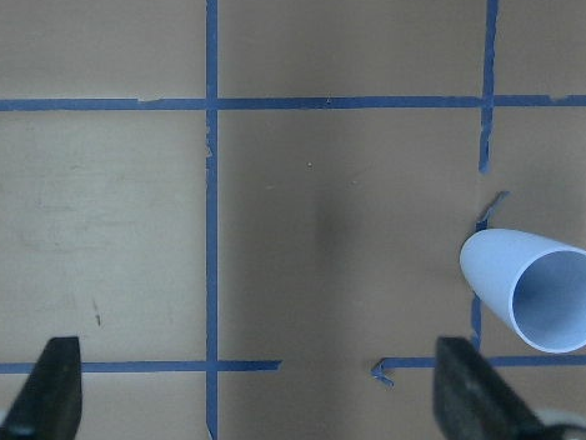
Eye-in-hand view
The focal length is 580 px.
The cup near (542, 284) lies ahead of the gripper tips, along the gripper axis, by 315 millimetres.
To line up with the cup near (542, 284), the gripper must shift right.
